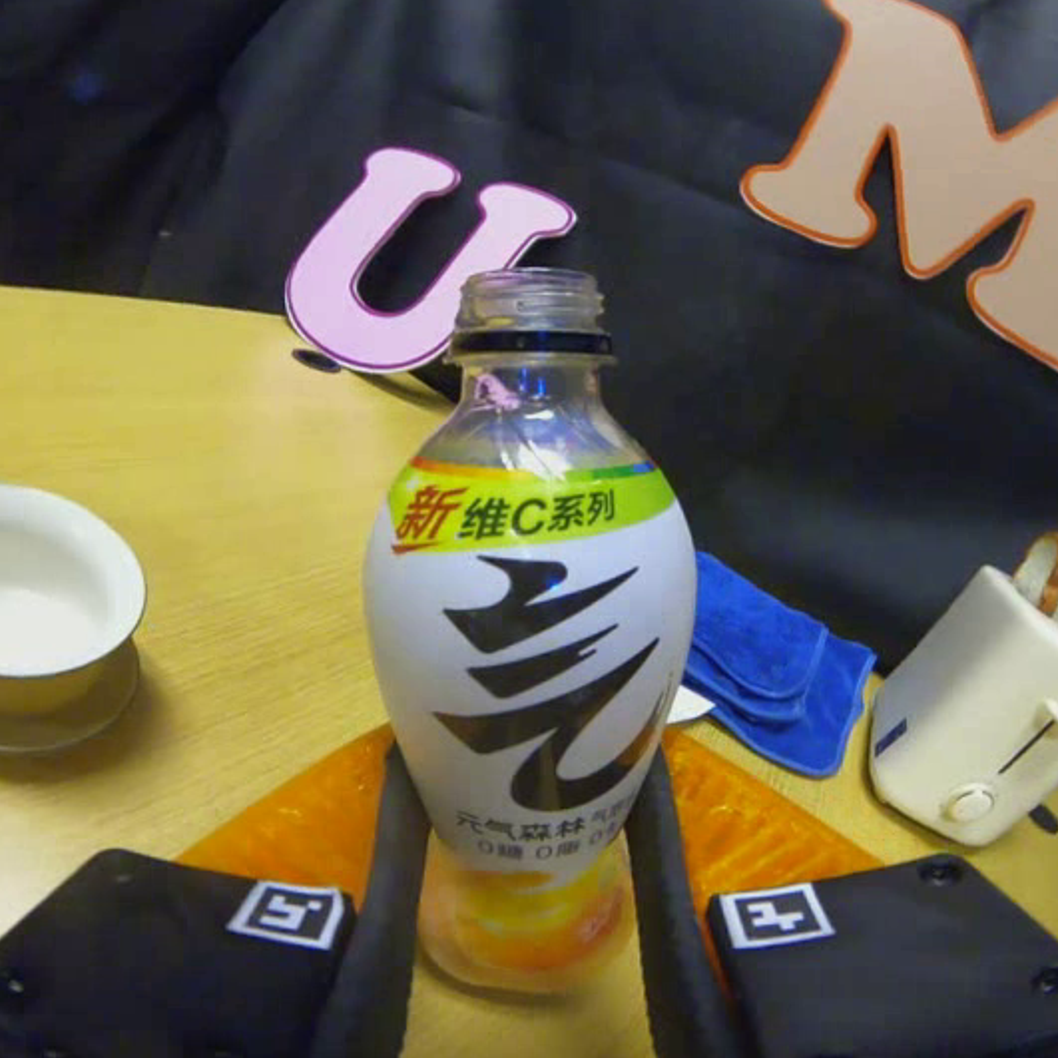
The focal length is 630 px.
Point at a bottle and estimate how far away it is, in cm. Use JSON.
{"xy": [529, 552], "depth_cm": 7.8}
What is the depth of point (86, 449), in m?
0.338
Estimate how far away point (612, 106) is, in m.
0.560
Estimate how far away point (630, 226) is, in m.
0.573
